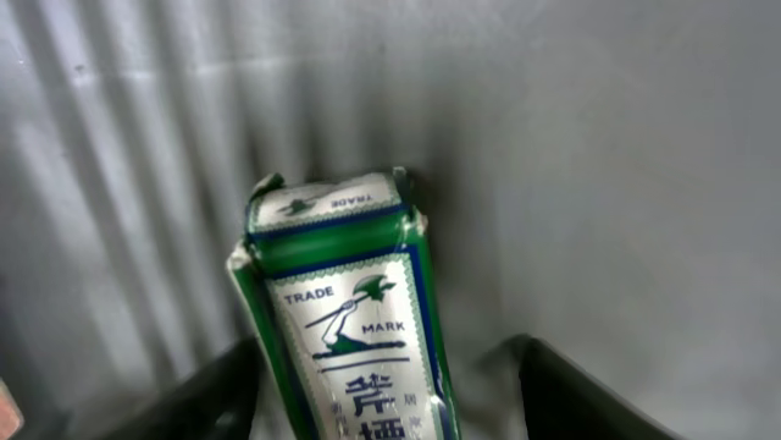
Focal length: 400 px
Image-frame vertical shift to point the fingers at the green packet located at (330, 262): up
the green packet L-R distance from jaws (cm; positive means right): -0.9
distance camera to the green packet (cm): 6.4
